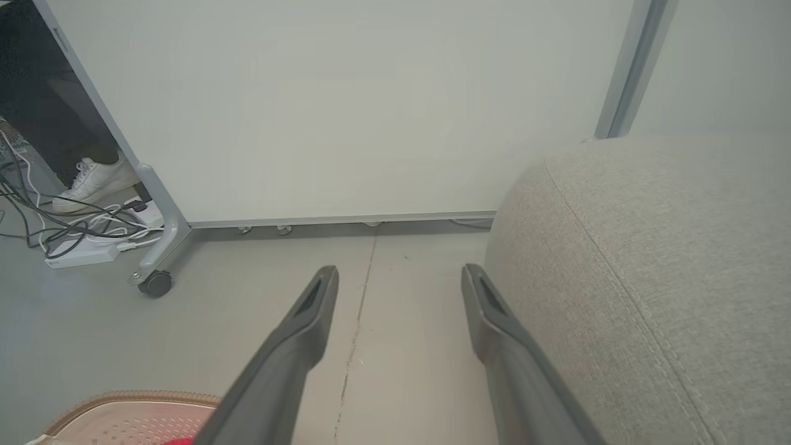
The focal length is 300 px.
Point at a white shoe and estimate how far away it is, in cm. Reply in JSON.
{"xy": [93, 180], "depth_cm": 99.0}
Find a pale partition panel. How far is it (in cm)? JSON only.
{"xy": [340, 112], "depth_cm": 55.2}
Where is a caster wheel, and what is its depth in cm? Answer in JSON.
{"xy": [154, 285], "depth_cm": 62.6}
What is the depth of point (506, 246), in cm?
32.7
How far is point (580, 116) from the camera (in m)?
0.542
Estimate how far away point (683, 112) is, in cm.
52.7
